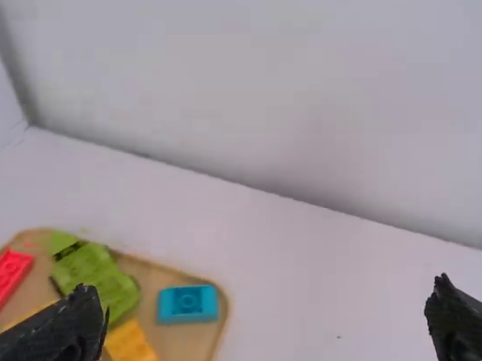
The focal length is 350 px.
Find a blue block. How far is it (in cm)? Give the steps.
Location: (187, 303)
Opposite edges: (158, 305), (218, 302)
Size in pixels = √((218 - 158)² + (305 - 302)²) = 60 px
True size ≈ 6.1 cm
Depth = focal length × true size / size in pixels = 350 × 6.1 / 60 = 35.6 cm
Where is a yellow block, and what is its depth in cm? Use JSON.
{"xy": [133, 353], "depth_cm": 31.3}
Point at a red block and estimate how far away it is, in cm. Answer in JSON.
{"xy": [2, 280], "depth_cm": 36.1}
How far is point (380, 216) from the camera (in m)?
0.511
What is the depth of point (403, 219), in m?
0.503
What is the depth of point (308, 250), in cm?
44.3
